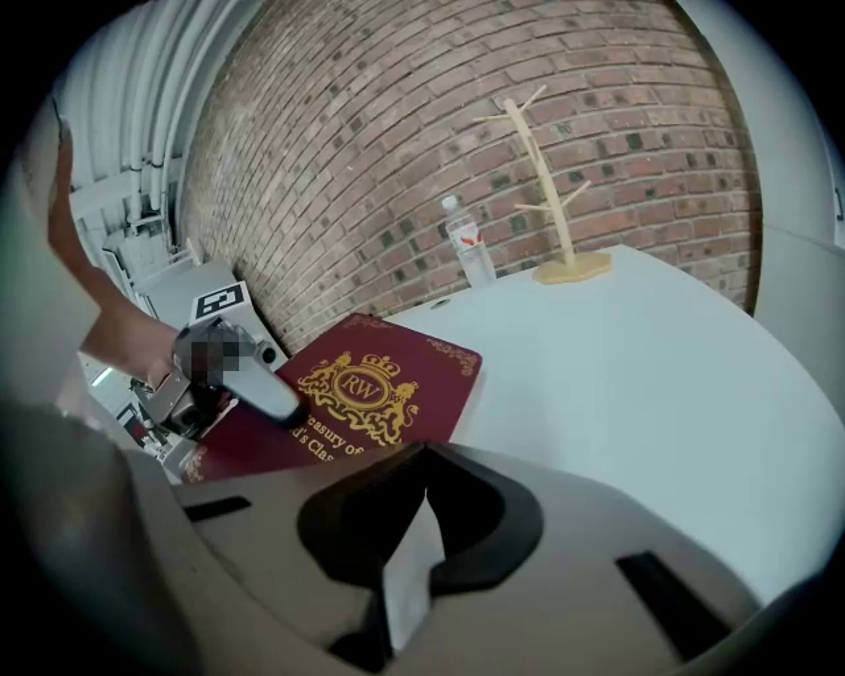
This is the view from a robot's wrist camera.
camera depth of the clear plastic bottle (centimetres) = 39.8
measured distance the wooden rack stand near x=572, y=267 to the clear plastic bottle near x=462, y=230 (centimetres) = 23.7
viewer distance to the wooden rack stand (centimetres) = 31.3
